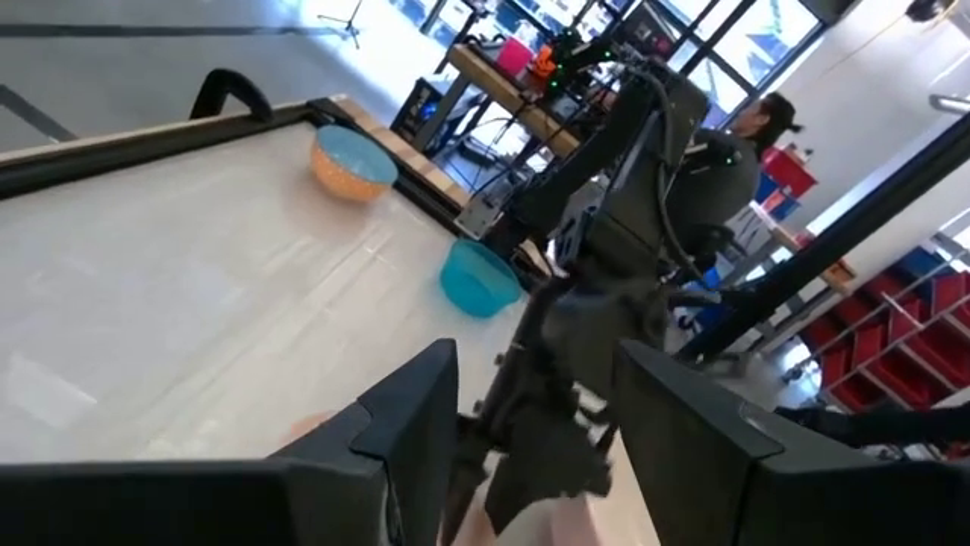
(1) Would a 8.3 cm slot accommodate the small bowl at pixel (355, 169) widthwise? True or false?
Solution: false
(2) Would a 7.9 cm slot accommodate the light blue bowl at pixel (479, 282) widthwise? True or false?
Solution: false
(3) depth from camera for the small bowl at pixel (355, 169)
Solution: The camera is separated from the small bowl at pixel (355, 169) by 62.8 cm.
